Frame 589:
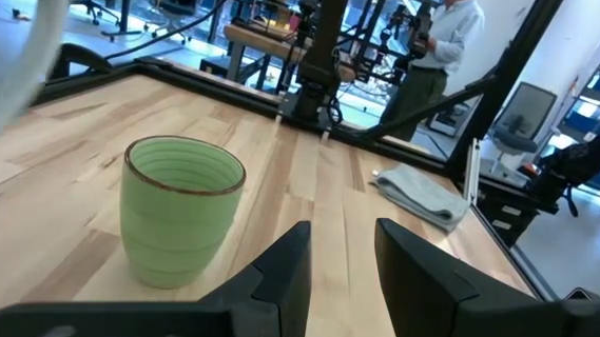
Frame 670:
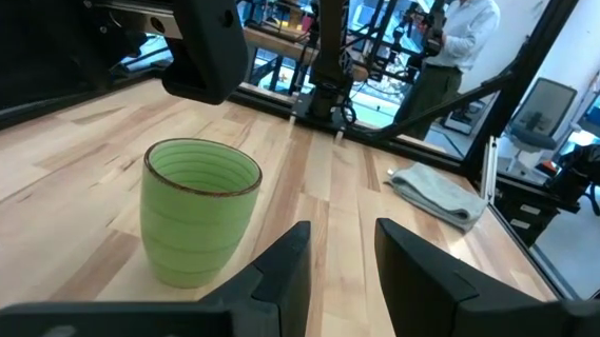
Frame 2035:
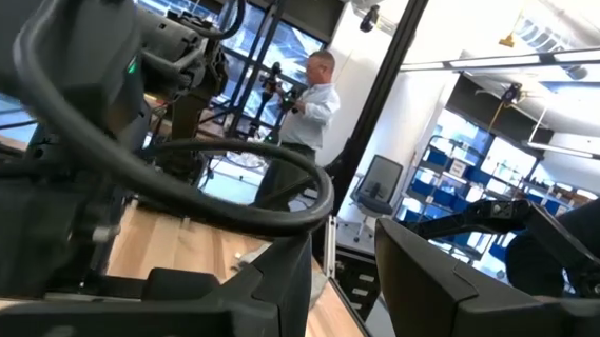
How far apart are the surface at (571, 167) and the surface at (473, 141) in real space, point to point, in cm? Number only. 152.7
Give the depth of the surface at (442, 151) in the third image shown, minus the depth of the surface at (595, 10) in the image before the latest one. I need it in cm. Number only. 150.7
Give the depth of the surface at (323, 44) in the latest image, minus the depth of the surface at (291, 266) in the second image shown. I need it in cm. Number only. 449.4
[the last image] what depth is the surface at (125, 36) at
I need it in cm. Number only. 14.8
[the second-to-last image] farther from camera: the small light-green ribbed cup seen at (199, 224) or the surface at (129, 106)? surface at (129, 106)
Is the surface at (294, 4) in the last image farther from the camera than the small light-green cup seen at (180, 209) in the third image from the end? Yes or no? Yes.
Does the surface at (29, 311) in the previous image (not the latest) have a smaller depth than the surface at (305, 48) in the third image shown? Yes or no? Yes.
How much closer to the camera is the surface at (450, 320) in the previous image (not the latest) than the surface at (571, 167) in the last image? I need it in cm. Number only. 485.3
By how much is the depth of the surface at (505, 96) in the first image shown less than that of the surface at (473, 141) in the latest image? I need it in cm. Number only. 427.9
